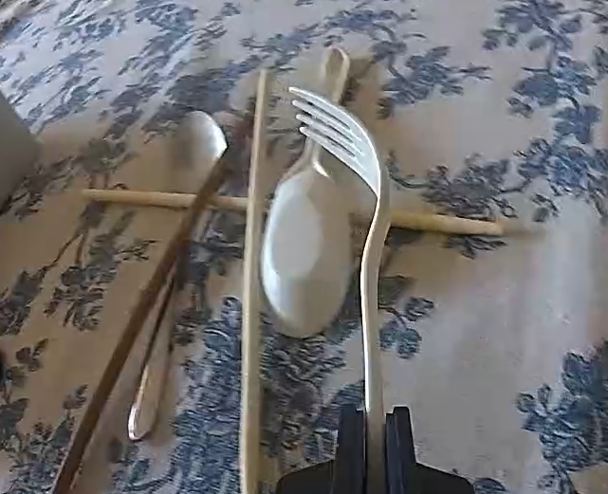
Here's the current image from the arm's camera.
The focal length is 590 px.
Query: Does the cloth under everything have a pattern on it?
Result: Yes, it has a blue floral pattern.
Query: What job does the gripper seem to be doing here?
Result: Picking up a fork
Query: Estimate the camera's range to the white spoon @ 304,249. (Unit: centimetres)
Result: 18.5
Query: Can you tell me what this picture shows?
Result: A black gripper holds a pale fork above spoons and thin sticks lying on a light cloth with blue flowers and leaves.
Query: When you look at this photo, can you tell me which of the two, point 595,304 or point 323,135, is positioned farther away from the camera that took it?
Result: point 323,135
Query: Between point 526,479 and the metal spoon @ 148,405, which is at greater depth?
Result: metal spoon @ 148,405
